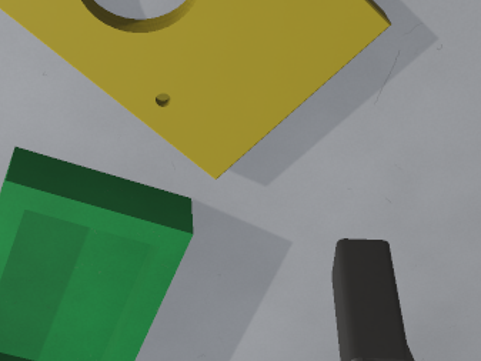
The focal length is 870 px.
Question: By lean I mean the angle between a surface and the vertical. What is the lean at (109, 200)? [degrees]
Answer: 0 degrees

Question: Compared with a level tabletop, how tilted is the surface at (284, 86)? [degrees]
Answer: 0 degrees

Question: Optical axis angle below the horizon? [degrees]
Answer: 56 degrees

